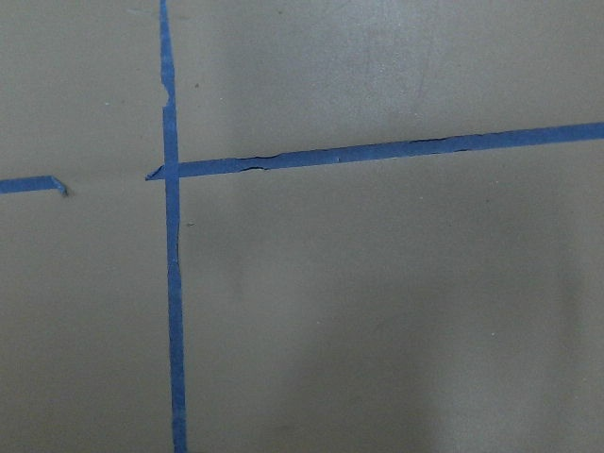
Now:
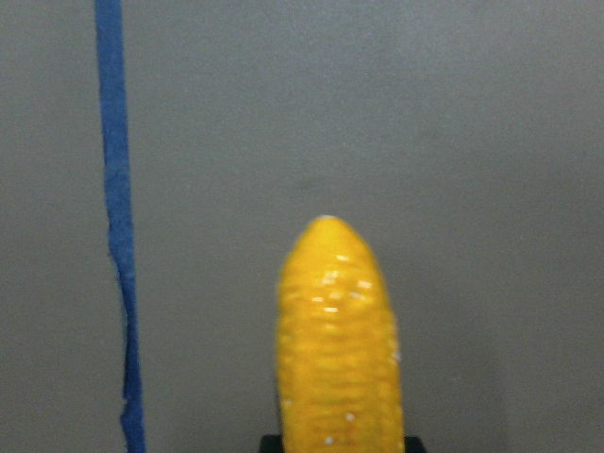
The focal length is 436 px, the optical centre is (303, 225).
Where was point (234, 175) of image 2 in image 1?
[242, 419]
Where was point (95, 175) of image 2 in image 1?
[166, 418]
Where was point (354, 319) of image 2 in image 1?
out of view
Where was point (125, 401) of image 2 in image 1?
out of view
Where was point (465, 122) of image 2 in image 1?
[374, 390]
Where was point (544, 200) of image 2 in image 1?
[425, 437]
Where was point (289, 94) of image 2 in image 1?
[272, 373]
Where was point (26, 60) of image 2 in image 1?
[130, 354]
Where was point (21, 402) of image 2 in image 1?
out of view
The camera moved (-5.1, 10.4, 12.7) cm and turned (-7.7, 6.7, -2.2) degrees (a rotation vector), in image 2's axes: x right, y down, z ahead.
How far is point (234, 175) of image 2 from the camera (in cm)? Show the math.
In image 1: (242, 419)
Lens distortion: small
Corrected for the turn = (242, 419) rotated by (7.7, -6.7, 2.2) degrees = (187, 353)
Disparity in y = 353 − 175 = 178 px
Pixels from centre = 353 − 225 = 128 px
Depth = (focal length × move down − pixels from centre × move ahead) / disparity = (436 × 10.4 − 128 × 12.7) / 178 = (4534.4 − 1625.6) / 178 = 2908.8 / 178 = 16.3 cm
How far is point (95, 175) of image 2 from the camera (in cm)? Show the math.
In image 1: (166, 418)
Lens distortion: small
Corrected for the turn = (166, 418) rotated by (7.7, -6.7, 2.2) degrees = (110, 352)
Disparity in y = 352 − 175 = 177 px
Pixels from centre = 352 − 225 = 127 px
Depth = (focal length × move down − pixels from centre × move ahead) / disparity = (436 × 10.4 − 127 × 12.7) / 177 = (4534.4 − 1612.9) / 177 = 2921.5 / 177 = 16.5 cm
